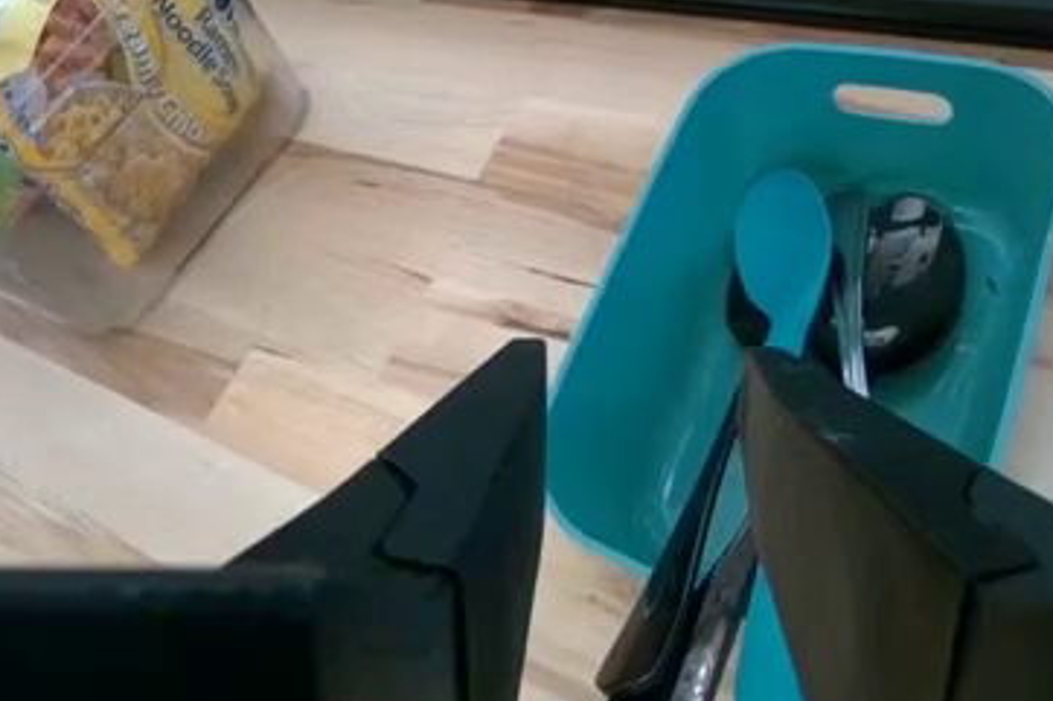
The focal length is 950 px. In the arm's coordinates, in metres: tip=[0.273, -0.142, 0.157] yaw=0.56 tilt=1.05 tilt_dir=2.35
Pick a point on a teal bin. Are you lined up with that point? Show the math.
Teal bin: at (897, 120)
Going straight down, the gripper lands at: (846, 679)
Offset right in the picture ≈ 0.046 m
Offset up in the picture ≈ 0.141 m
Picture right, in the arm's axes = (cos(yaw), sin(yaw)) = (cos(0.56), sin(0.56)) = (0.847, 0.531)
Picture up, in the arm's axes = (-sin(yaw), cos(yaw)) = (-0.531, 0.847)
Move = offset right × picture right + offset up × picture up = 0.046 × (0.847, 0.531) + 0.141 × (-0.531, 0.847) = (-0.036, 0.144) m
Goal = tip + move = (0.273, -0.142) + (-0.036, 0.144) = (0.237, 0.002) m
Length of the move = √((-0.036)² + 0.144²) = 0.148 m
Lined up (within 0.02 m)? 0.148 ≥ 0.02, so no
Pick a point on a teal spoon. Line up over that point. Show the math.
Teal spoon: at (781, 228)
Going straight down, the gripper lands at: (846, 679)
Offset right in the picture ≈ 0.005 m (measured parallel to the ground, though from here the point appears left of the landing spot)
Offset up in the picture ≈ 0.123 m
Picture right, in the arm's axes = (cos(yaw), sin(yaw)) = (cos(0.56), sin(0.56)) = (0.847, 0.531)
Picture up, in the arm's axes = (-sin(yaw), cos(yaw)) = (-0.531, 0.847)
Move = offset right × picture right + offset up × picture up = 0.005 × (0.847, 0.531) + 0.123 × (-0.531, 0.847) = (-0.061, 0.107) m
Goal = tip + move = (0.273, -0.142) + (-0.061, 0.107) = (0.212, -0.035) m
Length of the move = √((-0.061)² + 0.107²) = 0.123 m
Lined up already (within 0.02 m)? 0.123 ≥ 0.02, so no
